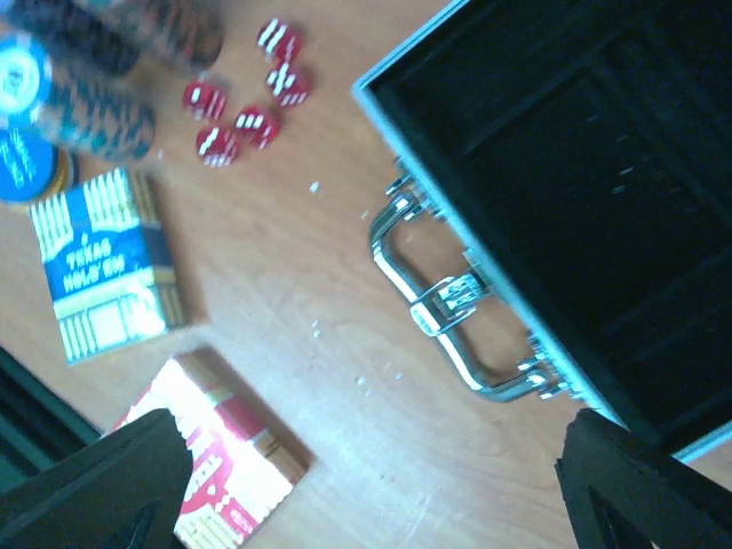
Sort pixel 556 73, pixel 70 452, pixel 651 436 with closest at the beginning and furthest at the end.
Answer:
pixel 651 436, pixel 556 73, pixel 70 452

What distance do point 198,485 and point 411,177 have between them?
0.18 metres

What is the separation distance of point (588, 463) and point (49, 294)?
29.5 cm

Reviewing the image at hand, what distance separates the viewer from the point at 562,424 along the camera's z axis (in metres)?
0.21

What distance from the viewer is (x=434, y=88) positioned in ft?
0.66

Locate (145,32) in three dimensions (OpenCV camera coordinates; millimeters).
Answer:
(-103, -112, 206)

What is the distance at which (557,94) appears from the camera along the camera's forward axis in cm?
20.1

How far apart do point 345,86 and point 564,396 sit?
0.19 meters

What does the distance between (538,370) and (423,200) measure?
0.09 metres

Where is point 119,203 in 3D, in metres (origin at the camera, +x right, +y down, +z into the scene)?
(-0.130, -0.037, 0.234)

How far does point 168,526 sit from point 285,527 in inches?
6.55

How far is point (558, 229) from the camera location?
0.20 metres

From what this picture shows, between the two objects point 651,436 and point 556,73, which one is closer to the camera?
point 651,436

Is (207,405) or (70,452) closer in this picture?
(207,405)

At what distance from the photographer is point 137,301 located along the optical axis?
0.23 meters

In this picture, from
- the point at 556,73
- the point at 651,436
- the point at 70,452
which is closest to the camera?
the point at 651,436

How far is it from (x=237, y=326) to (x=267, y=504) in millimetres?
90

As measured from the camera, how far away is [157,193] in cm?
25.3

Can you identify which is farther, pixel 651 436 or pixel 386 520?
pixel 386 520

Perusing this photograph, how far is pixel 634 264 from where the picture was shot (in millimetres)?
192

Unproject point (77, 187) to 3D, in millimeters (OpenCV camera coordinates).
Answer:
(-156, -47, 239)

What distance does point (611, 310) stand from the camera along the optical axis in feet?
0.62

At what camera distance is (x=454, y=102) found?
203 mm
